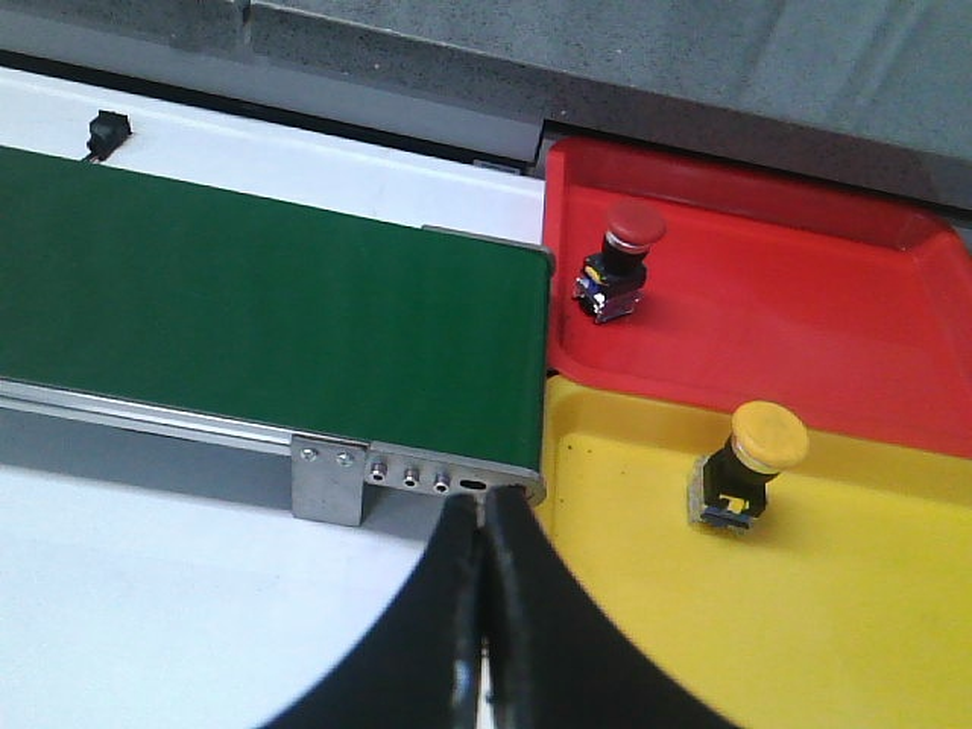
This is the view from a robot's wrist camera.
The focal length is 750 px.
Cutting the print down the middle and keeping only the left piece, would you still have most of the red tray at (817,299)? no
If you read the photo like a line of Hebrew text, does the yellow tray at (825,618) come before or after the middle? before
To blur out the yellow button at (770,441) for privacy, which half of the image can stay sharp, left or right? left
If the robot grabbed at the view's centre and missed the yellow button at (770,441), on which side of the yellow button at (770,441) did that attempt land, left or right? left
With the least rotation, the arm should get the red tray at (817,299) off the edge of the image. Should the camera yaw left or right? left
